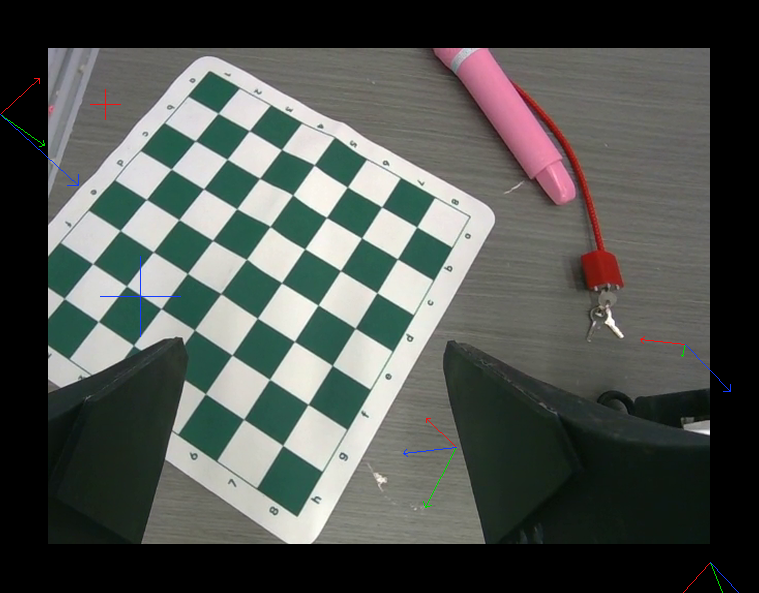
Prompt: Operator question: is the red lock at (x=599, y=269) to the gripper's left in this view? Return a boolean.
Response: False

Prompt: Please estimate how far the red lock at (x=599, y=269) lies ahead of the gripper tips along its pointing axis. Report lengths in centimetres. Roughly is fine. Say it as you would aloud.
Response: Eighteen centimetres.

